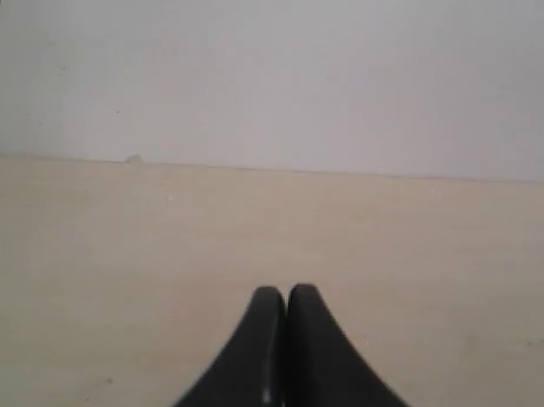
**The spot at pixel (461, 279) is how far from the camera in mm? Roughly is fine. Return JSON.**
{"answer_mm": 505}

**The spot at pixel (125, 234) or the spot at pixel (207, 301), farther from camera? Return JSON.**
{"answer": "spot at pixel (125, 234)"}

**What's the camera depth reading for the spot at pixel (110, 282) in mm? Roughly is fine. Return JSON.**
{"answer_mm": 500}

